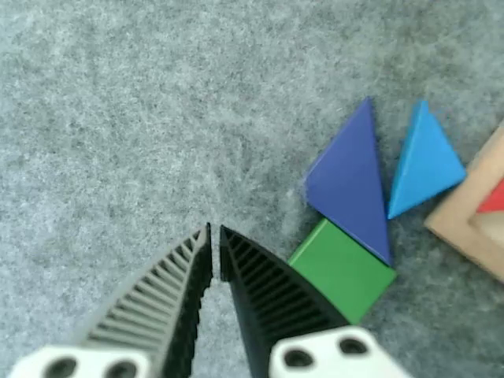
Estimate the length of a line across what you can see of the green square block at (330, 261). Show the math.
True size ≈ 3.5 cm
Edge pixels: (304, 240), (376, 299)
Apparent size = √((376 − 304)² + (299 − 240)²) = 93 px
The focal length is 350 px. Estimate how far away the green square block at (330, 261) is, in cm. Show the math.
Distance = focal length × true size ÷ apparent size = 350 × 3.5 ÷ 93 = 13.2 cm
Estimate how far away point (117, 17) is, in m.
0.16
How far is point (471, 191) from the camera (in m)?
0.14
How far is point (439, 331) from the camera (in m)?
0.14
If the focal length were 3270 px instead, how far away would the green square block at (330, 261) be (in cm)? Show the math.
Distance = focal length × true size ÷ apparent size = 3270 × 3.5 ÷ 93 = 123.1 cm
